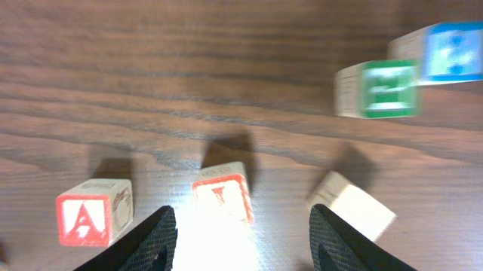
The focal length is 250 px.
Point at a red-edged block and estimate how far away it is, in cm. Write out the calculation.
Location: (220, 187)
Opposite edges: (196, 201), (248, 191)
Size in pixels = √((248 - 196)² + (201 - 191)²) = 53 px
Physical size ≈ 3.0 cm
Depth = focal length × physical size / size in pixels = 250 × 3.0 / 53 = 14.2 cm
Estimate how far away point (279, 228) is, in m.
0.172
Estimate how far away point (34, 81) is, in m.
0.159
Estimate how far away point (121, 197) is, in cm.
15.4
